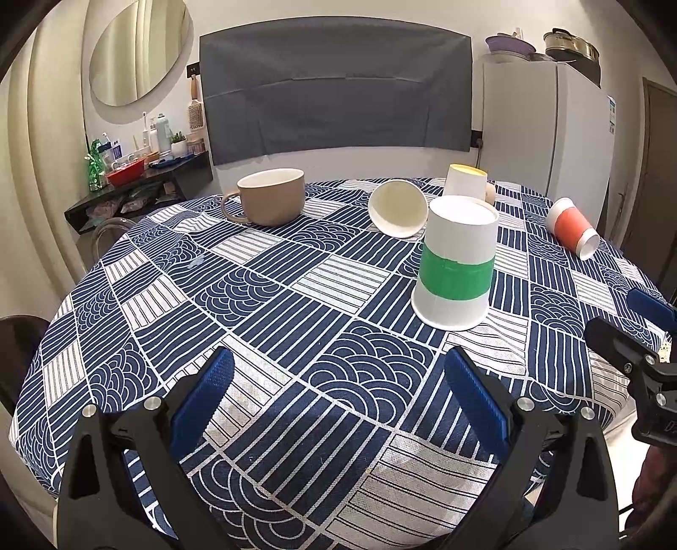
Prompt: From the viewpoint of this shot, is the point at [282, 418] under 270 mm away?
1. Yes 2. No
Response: 1.

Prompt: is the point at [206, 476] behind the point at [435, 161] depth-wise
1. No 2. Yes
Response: 1.

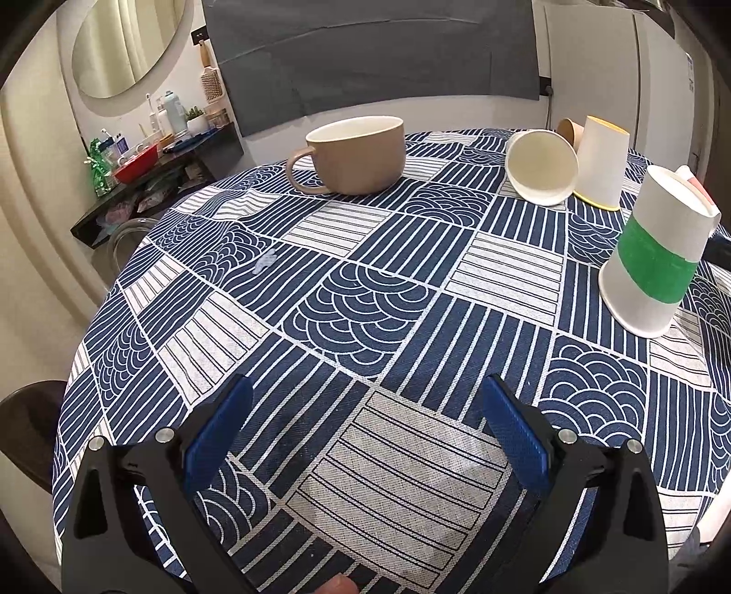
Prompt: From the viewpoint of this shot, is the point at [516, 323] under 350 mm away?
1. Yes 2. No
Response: 1.

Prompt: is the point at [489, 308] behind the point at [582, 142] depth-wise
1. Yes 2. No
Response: 2.

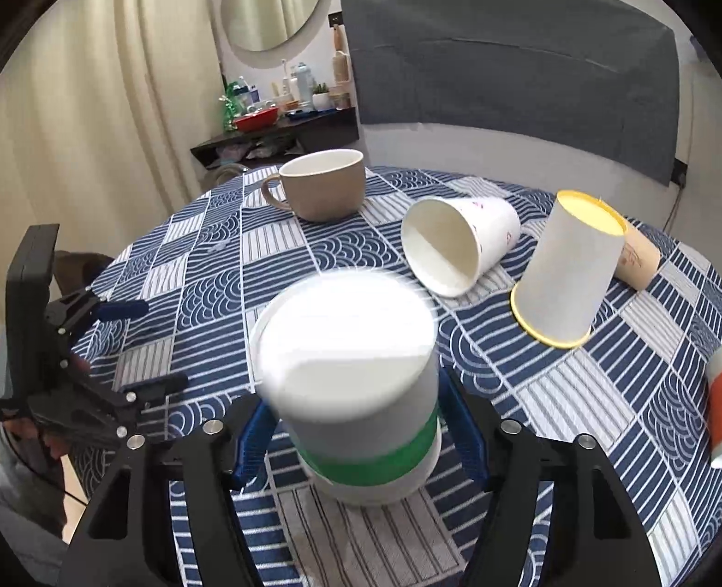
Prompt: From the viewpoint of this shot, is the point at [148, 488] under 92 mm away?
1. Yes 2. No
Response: 1.

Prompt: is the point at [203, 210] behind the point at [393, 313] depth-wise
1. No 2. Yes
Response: 2.

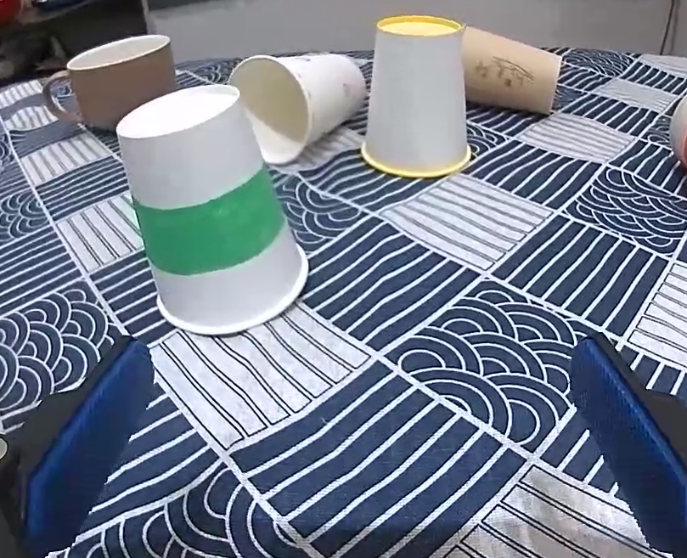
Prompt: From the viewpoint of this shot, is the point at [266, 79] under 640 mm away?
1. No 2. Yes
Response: 2.

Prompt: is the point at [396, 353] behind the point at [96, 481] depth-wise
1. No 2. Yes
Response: 2.

